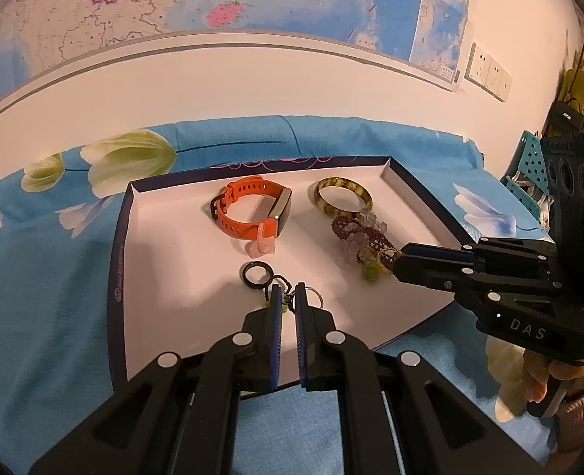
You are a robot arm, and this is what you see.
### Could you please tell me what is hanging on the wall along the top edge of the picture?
It looks like a map, with blue areas and a pink patch.

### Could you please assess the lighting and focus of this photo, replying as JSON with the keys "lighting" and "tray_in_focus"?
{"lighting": "bright", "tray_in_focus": true}

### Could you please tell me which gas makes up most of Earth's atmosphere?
Nitrogen

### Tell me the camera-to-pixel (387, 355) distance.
Roughly 7.5 cm.

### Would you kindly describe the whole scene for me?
A white tray with a dark rim sits on a table covered by a blue floral cloth, holding an orange-banded watch, bracelets and other small accessories. Black gripper parts reach in from the bottom and the right, and a person's fingers are visible at the lower right. Behind the table is a pale wall with a map and some switches or sockets.

